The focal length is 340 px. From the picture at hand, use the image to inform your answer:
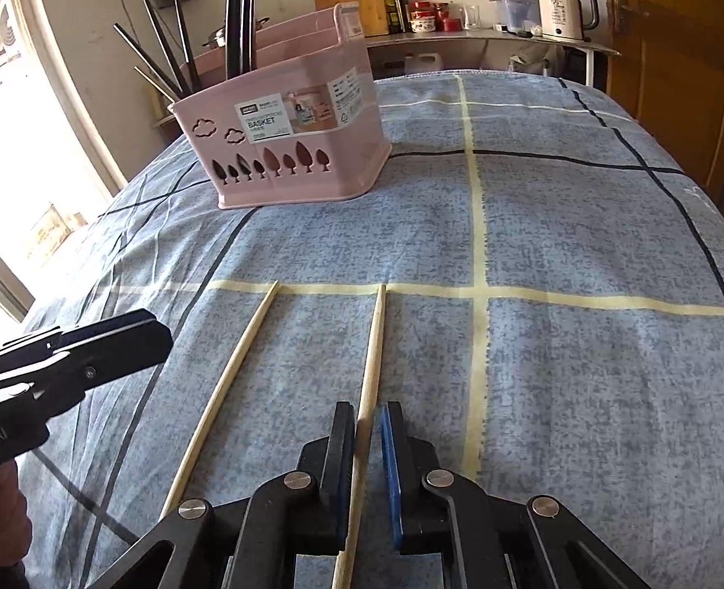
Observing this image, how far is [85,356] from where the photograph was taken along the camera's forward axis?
92 mm

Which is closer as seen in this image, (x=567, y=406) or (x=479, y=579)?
(x=479, y=579)

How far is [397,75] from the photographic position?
1.25 metres

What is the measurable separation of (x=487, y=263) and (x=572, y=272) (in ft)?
0.15

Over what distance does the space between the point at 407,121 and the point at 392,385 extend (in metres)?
0.28

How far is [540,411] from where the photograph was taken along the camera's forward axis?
10.9 centimetres

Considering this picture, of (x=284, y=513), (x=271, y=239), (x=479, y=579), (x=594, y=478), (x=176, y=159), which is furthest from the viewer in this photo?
(x=176, y=159)

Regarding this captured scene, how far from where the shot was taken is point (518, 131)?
26.2 cm

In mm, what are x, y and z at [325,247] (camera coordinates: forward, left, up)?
(202, 22, 28)

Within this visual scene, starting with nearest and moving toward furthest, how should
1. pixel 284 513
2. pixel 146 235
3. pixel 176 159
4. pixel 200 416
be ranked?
pixel 284 513, pixel 200 416, pixel 146 235, pixel 176 159

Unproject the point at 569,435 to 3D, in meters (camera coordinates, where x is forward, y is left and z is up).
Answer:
(0.100, -0.077, -0.050)

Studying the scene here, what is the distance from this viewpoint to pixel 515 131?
10.35 inches

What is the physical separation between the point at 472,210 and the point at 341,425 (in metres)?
0.15

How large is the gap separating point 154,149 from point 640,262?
164.9 centimetres

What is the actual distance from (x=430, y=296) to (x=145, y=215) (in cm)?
34.0

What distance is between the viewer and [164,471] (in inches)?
4.92

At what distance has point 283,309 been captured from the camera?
175 millimetres

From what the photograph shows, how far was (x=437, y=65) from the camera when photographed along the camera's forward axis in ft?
3.79

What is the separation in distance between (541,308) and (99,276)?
1.195 ft

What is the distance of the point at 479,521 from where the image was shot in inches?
2.27

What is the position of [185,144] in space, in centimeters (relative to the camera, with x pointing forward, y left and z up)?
(50.9, 31.3, 27.4)

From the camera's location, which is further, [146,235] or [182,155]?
[182,155]

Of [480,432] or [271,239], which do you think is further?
[271,239]
